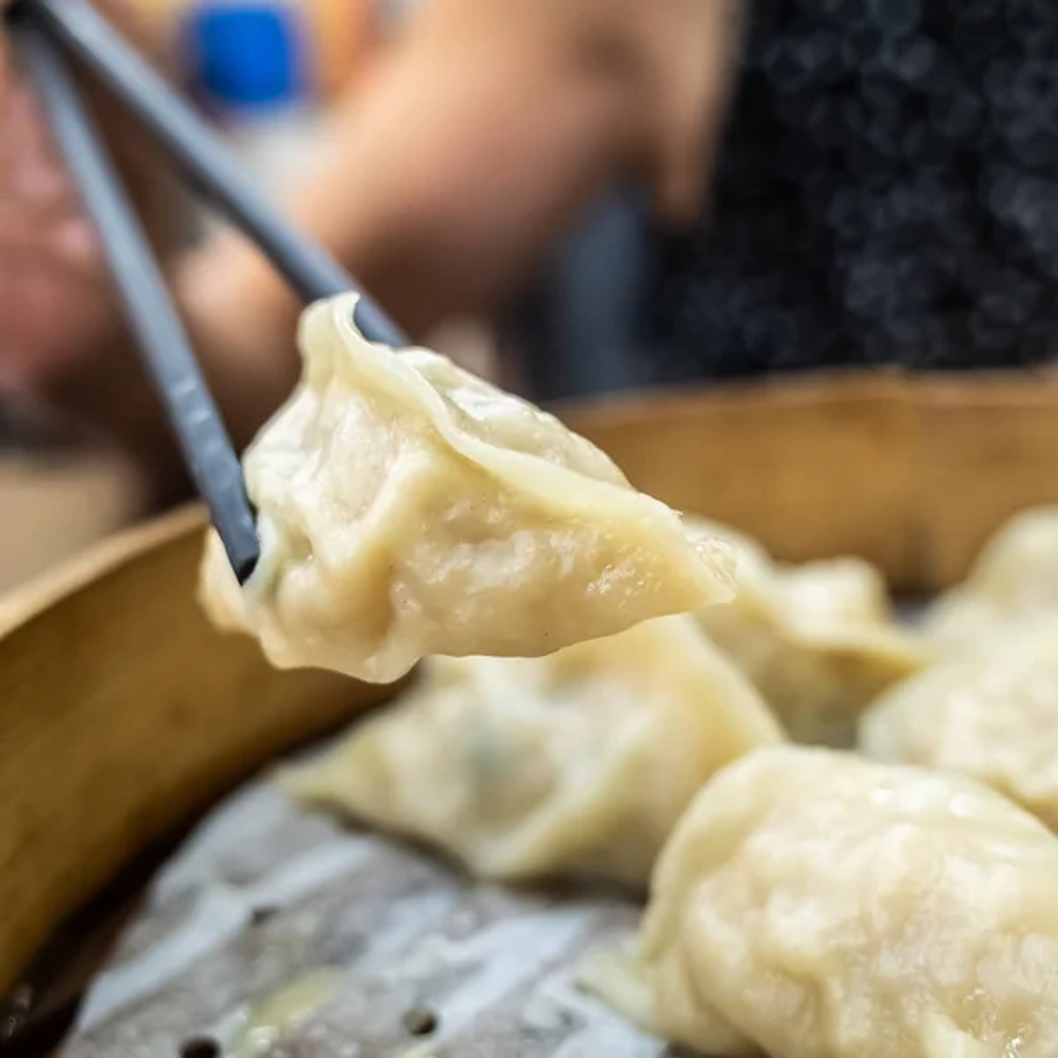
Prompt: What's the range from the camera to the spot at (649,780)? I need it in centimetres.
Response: About 33.3 cm from the camera.

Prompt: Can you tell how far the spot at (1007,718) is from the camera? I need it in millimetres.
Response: The spot at (1007,718) sits about 326 mm away.

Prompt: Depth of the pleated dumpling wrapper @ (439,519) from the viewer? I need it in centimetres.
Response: About 25.5 cm from the camera.

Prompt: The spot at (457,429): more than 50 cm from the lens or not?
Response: nope

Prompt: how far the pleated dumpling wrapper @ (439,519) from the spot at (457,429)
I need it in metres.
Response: Roughly 0.012 m.

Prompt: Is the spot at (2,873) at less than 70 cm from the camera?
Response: yep

